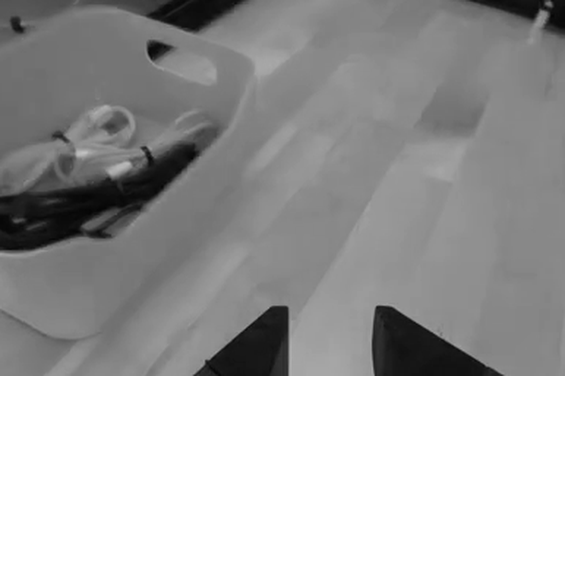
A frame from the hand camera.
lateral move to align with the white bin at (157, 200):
78 mm to the left.
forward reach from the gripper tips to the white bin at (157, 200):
148 mm.
